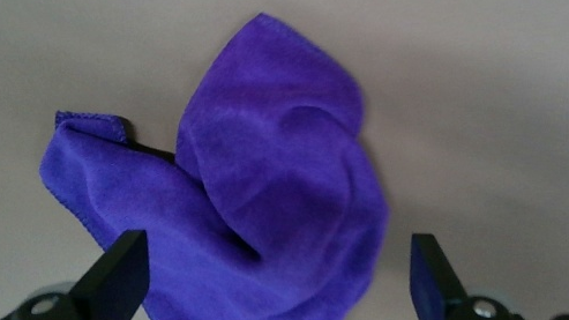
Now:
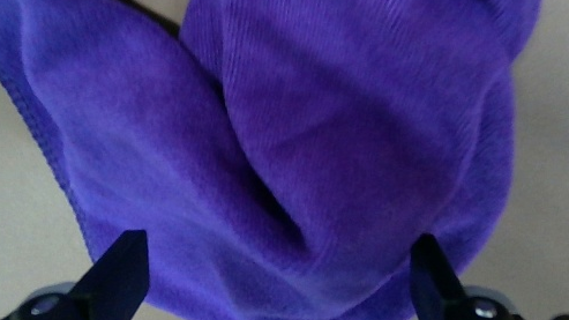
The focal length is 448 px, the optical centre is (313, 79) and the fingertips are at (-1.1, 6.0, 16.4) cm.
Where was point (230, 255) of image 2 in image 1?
[234, 287]
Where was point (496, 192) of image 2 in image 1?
[375, 206]
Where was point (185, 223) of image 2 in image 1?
[204, 275]
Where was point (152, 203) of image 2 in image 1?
[181, 267]
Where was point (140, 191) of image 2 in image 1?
[172, 259]
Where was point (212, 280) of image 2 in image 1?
[230, 310]
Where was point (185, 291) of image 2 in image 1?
out of view
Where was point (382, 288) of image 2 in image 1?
[329, 283]
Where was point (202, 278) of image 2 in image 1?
[224, 312]
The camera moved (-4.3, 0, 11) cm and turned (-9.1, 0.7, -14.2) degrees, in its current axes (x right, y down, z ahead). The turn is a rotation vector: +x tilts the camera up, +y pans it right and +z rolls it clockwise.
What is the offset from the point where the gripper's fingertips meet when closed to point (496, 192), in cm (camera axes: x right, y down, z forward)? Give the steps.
In image 1: (375, 206)
Lens distortion: small
With the camera's turn undone = (375, 206) rotated by (9.1, -0.7, 14.2) degrees = (344, 143)
Parallax in x = 344 - 496 = -152 px
Pixels from centre = 344 - 313 = 31 px
Depth = (focal length * move right - pixels from centre * move ahead) / parallax = (448 * (-4.3) - 31 * 11) / (-152) = (-1926.4 - 341) / (-152) = -2267.4 / (-152) = 14.9 cm
Right of the camera = (x - centre x) * depth / focal length = (496 - 313) * 14.9 / 448 = 6.1 cm
Down from the camera = (y - centre y) * depth / focal length = (192 - 79) * 14.9 / 448 = 3.8 cm
Offset = (right, down, depth) - fingertips = (6.1, 3.8, 14.9) - (-1.1, 6.0, 16.4) = (7.2, -2.2, -1.5) cm
Would closing now pinch that exact spot? no
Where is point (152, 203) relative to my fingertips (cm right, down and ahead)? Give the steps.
In image 1: (181, 267)
Lens distortion: small
With the camera's turn undone = (181, 267) rotated by (9.1, -0.7, 14.2) degrees = (149, 153)
Parallax in y = 153 - 203 = -50 px
Pixels from centre = 153 - 79 = 74 px
Depth = (focal length * move down - pixels from centre * move ahead) / parallax = (448 * 0 - 74 * 11) / (-50) = (0 - 814) / (-50) = -814 / (-50) = 16.3 cm
Right of the camera = (x - centre x) * depth / focal length = (152 - 313) * 16.3 / 448 = -5.9 cm
Down from the camera = (y - centre y) * depth / focal length = (203 - 79) * 16.3 / 448 = 4.5 cm
Offset = (right, down, depth) - fingertips = (-5.9, 4.5, 16.3) - (-1.1, 6.0, 16.4) = (-4.8, -1.5, -0.1) cm
Would closing now pinch that exact spot? maybe
